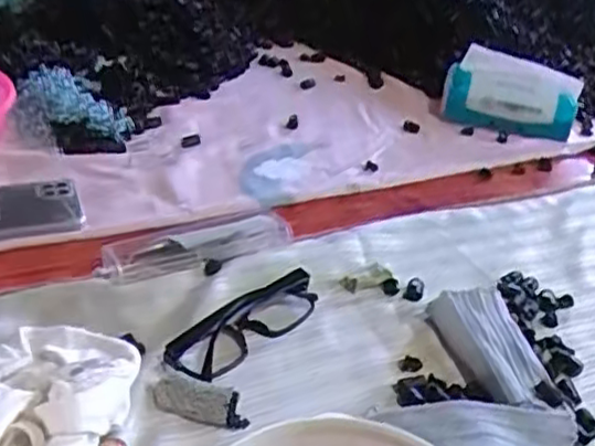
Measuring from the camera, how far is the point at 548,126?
2.939 ft

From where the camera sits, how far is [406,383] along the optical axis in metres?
0.521

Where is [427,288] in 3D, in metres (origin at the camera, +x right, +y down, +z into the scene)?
(0.112, 0.057, 0.620)

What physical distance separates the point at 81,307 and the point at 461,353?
0.300 m

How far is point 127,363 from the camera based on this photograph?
47.2 cm

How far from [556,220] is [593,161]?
195 millimetres

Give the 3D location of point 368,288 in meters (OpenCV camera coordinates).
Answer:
(0.061, 0.057, 0.624)

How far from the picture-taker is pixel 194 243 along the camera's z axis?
61.6cm

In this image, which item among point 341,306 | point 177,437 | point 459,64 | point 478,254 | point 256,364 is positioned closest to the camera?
point 177,437

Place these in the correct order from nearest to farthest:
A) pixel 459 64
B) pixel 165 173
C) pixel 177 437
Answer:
pixel 177 437 < pixel 165 173 < pixel 459 64

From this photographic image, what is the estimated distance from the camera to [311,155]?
91.1 centimetres

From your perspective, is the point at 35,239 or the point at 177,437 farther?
the point at 35,239

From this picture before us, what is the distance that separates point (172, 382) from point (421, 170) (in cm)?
47.6

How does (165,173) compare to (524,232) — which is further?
(165,173)

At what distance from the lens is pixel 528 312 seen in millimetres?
588

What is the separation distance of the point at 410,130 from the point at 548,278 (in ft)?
1.224

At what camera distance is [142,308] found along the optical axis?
569mm

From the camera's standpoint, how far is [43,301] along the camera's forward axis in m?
0.611

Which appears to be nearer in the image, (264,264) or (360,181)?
(264,264)

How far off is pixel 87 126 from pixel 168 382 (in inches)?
17.74

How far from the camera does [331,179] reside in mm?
818

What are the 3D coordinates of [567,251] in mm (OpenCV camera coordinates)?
(261, 27, 691)

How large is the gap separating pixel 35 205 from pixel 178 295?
246 millimetres
